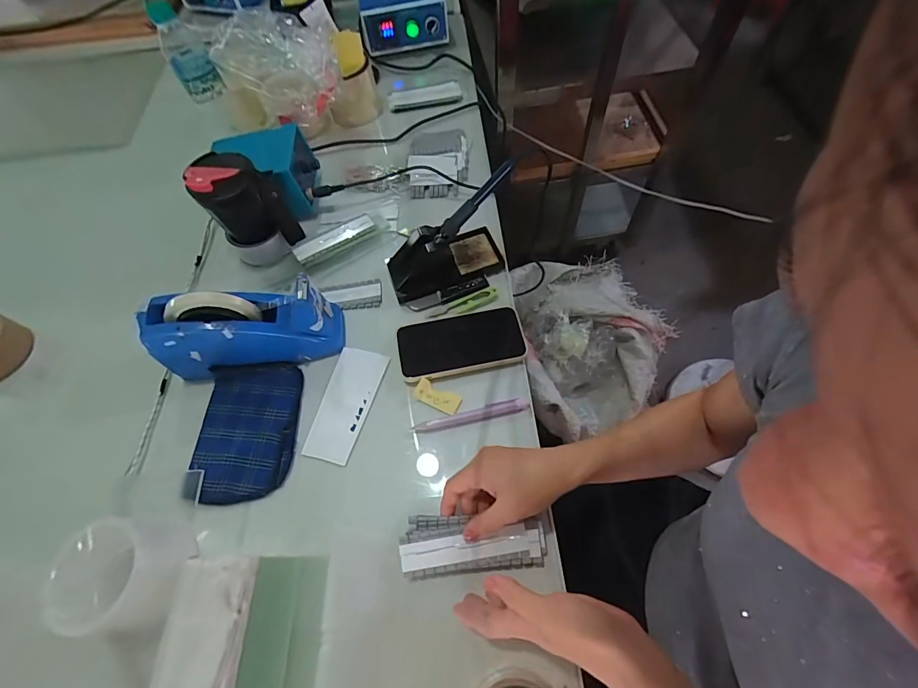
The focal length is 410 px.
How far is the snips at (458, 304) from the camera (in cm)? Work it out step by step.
Opposite edges: (428, 317), (497, 290)
Real size parallel to the image plane ≈ 10.2 cm
Apparent size = √((497 - 428)² + (317 - 290)²) = 74 px
Depth = focal length · real size / apparent size = 410 · 10.2 / 74 = 56.5 cm
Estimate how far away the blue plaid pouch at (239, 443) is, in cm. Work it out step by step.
Opposite edges: (244, 365), (244, 502)
Real size parallel to the image plane ≈ 16.4 cm
Apparent size = 502 - 365 = 137 px
Depth = focal length · real size / apparent size = 410 · 16.4 / 137 = 49.1 cm
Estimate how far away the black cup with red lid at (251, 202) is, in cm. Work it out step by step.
Opposite edges: (203, 154), (284, 256)
Real size parallel to the image plane ≈ 18.0 cm
Apparent size = √((284 - 203)² + (256 - 154)²) = 130 px
Depth = focal length · real size / apparent size = 410 · 18.0 / 130 = 56.8 cm
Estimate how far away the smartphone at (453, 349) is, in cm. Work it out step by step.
Opposite edges: (399, 357), (522, 334)
Real size parallel to the image plane ≈ 16.2 cm
Apparent size = √((522 - 399)² + (357 - 334)²) = 125 px
Depth = focal length · real size / apparent size = 410 · 16.2 / 125 = 53.1 cm
